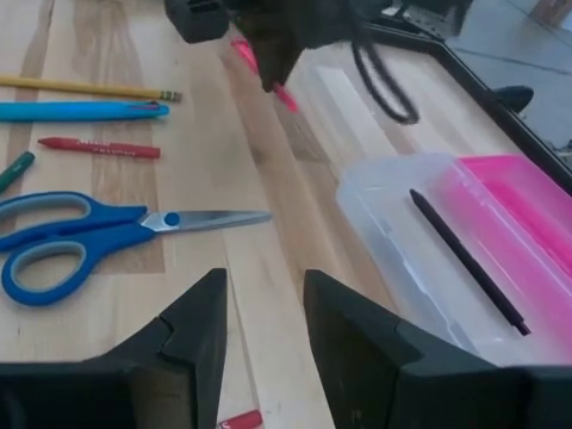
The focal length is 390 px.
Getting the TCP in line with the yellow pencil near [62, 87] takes 15.4cm to the left and 4.4cm up.
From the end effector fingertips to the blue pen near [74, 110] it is 25.6cm.
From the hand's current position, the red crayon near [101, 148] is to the left.
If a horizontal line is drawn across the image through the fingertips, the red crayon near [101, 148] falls above it.
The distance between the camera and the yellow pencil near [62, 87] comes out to 32.6cm.
